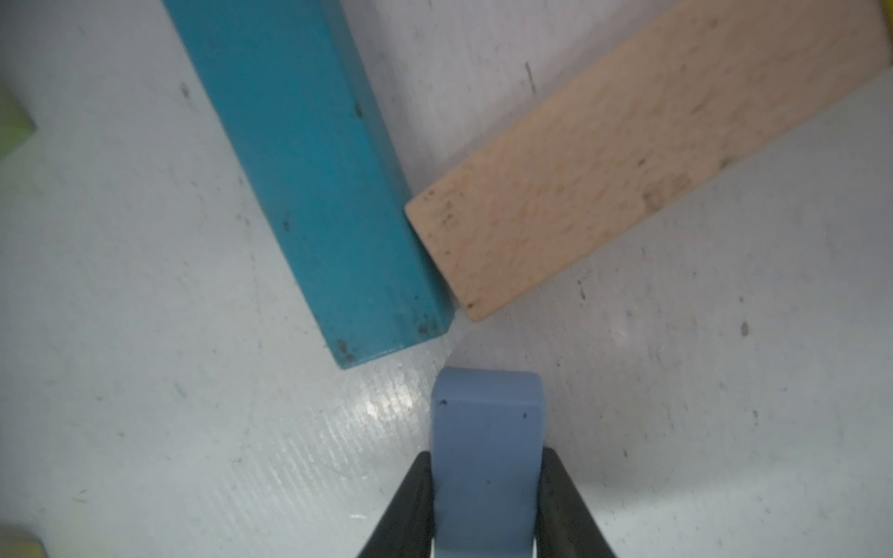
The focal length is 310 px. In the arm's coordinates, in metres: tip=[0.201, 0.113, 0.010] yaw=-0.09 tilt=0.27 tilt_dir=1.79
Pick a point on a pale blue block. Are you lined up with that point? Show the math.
Pale blue block: at (486, 410)
Going straight down, the gripper lands at: (477, 467)
Error right in the image ≈ 0.003 m
Error up in the image ≈ 0.025 m
Image right, in the arm's axes = (cos(yaw), sin(yaw)) = (cos(-0.09), sin(-0.09)) = (0.996, -0.090)
Image up, in the arm's axes = (-sin(yaw), cos(yaw)) = (0.090, 0.996)
Move = error right × image right + error up × image up = 0.003 × (0.996, -0.090) + 0.025 × (0.090, 0.996) = (0.005, 0.025) m
Target = tip + move = (0.201, 0.113) + (0.005, 0.025) = (0.206, 0.138) m
Distance to move = √(0.005² + 0.025²) = 0.025 m
Lined up (within 0.02 m)? 0.025 ≥ 0.02, so no
